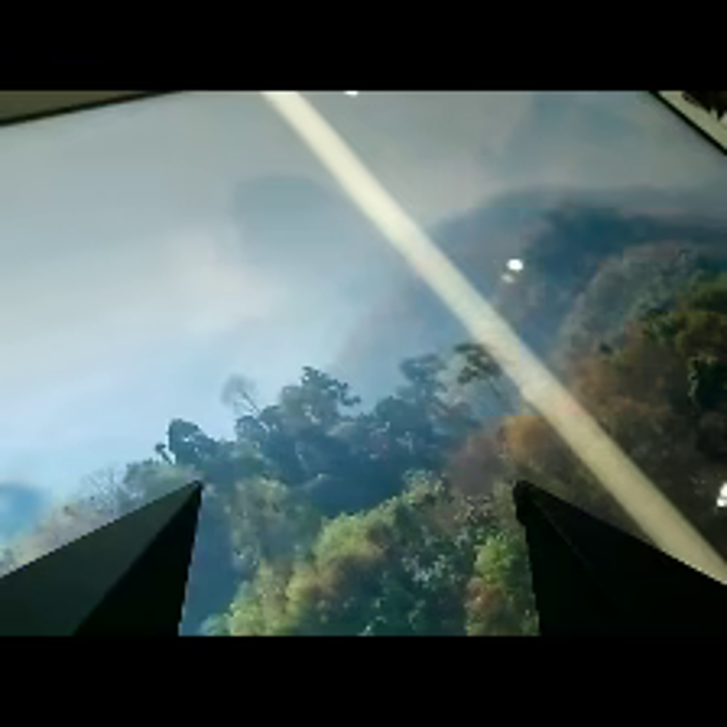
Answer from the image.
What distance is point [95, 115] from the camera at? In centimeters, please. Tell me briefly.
73.2 centimeters, roughly.
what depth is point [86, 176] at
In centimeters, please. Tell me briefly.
Depth: 68.8 centimeters.
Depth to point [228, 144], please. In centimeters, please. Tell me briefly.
Around 73.4 centimeters.
